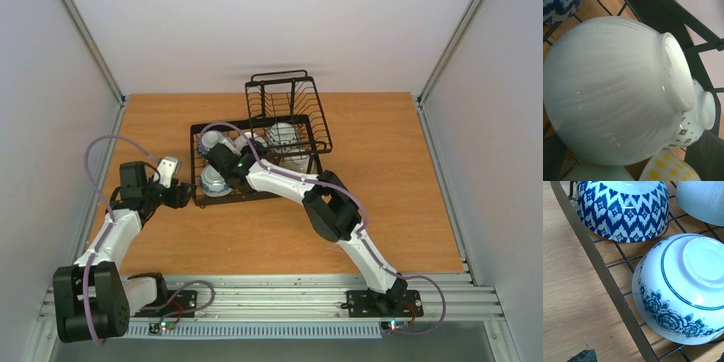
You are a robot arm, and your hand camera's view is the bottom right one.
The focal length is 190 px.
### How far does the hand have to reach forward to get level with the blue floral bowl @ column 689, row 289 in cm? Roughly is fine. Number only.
7

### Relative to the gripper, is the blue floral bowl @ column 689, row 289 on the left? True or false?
false

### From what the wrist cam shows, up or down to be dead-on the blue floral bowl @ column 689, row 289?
up

